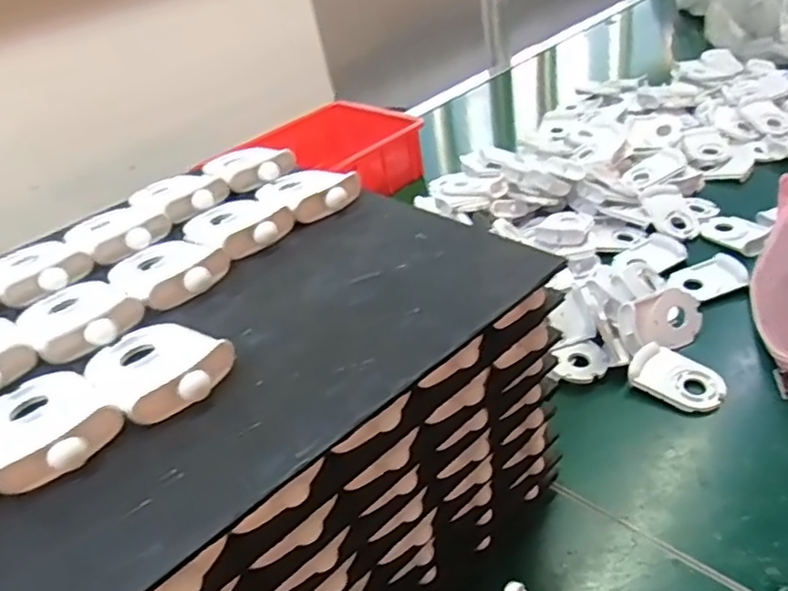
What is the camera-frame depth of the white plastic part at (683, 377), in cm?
59.7
